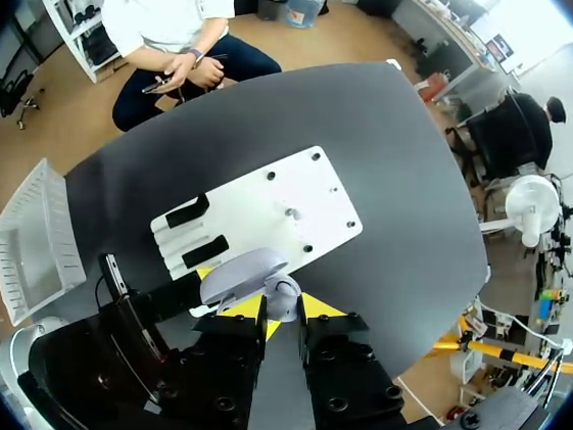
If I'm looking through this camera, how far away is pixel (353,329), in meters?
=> 0.076 meters from the camera.
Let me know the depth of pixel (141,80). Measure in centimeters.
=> 56.1 centimeters from the camera.
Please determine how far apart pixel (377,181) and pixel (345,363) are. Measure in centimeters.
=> I get 35.1 centimeters.
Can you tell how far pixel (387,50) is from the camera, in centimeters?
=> About 155.9 centimeters.
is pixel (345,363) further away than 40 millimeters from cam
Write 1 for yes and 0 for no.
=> 1
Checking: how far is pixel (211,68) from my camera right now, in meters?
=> Maybe 0.542 meters.
